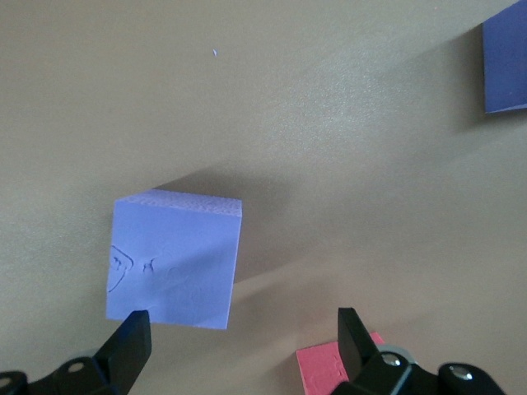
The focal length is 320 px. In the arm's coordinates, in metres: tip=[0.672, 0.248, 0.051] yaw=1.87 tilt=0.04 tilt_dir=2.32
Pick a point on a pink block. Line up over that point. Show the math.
Pink block: pixel (323, 372)
Spot straight below the gripper: (245, 278)
Gap right in the image ≈ 0.047 m
Gap up in the image ≈ -0.053 m
Image right, in the arm's axes = (cos(yaw), sin(yaw)) = (cos(1.87), sin(1.87)) = (-0.295, 0.956)
Image up, in the arm's axes = (-sin(yaw), cos(yaw)) = (-0.956, -0.295)
Move = gap right × image right + gap up × image up = 0.047 × (-0.295, 0.956) + (-0.053) × (-0.956, -0.295) = (0.037, 0.061) m
Target = tip + move = (0.672, 0.248) + (0.037, 0.061) = (0.709, 0.309) m
Distance to move = √(0.037² + 0.061²) = 0.071 m
Already lined up (within 0.02 m)? 0.071 ≥ 0.02, so no
